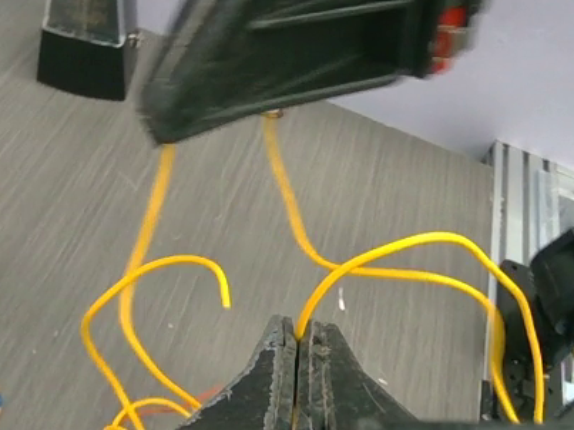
Can you tell me which is farther away, the spot at pixel (114, 416) or the spot at pixel (510, 190)?

spot at pixel (510, 190)

From the camera's point of view, is the spot at pixel (428, 87) or the spot at pixel (462, 264) farther away?

spot at pixel (428, 87)

Order the spot at pixel (302, 221) and the spot at pixel (549, 416) by distance to the camera: which is closest?

spot at pixel (549, 416)

What's the distance from my viewpoint to the spot at pixel (445, 306), in centimeters? Roughly is fine. Digits only.

62

